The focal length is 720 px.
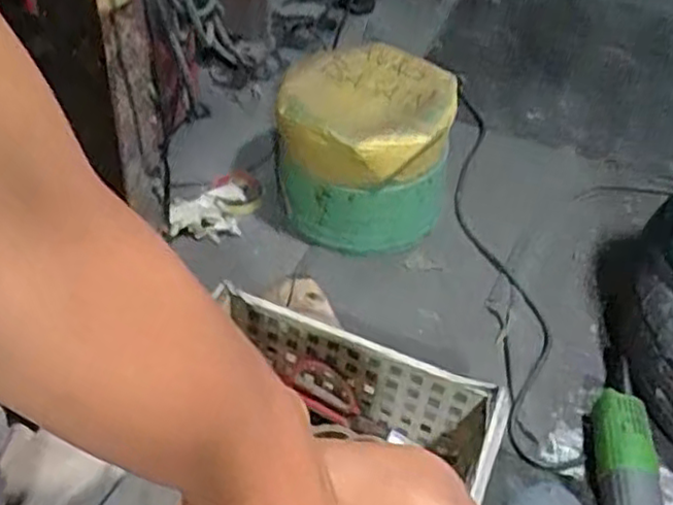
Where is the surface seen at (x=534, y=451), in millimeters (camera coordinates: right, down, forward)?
(231, 233, 842)

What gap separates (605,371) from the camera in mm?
948

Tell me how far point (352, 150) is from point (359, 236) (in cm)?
15.6

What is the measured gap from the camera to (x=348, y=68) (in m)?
1.057

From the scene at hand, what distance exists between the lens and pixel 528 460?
2.729ft

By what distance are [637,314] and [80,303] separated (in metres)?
0.825

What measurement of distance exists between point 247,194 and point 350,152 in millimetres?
236

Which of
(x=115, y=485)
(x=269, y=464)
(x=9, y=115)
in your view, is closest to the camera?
(x=9, y=115)

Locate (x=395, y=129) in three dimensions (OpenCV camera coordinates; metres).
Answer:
(0.082, -0.172, 1.007)

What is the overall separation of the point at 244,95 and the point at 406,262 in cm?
47.5

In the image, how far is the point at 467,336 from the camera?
0.970m

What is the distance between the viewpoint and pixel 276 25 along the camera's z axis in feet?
4.178

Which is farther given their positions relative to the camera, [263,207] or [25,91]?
[263,207]

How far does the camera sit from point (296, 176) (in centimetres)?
103.0

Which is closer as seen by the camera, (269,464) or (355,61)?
(269,464)

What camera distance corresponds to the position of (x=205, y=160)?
1.218 metres

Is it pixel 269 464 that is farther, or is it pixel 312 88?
pixel 312 88

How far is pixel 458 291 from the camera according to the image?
3.332 ft

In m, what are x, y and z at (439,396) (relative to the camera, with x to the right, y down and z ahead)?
(0.109, 0.152, 0.762)

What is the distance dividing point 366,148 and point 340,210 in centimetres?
10.8

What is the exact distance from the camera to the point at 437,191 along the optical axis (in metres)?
1.066

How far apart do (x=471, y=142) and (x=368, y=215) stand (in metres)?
0.441

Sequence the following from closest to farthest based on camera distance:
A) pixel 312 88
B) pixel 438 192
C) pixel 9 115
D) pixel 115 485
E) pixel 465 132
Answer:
pixel 9 115, pixel 115 485, pixel 312 88, pixel 438 192, pixel 465 132
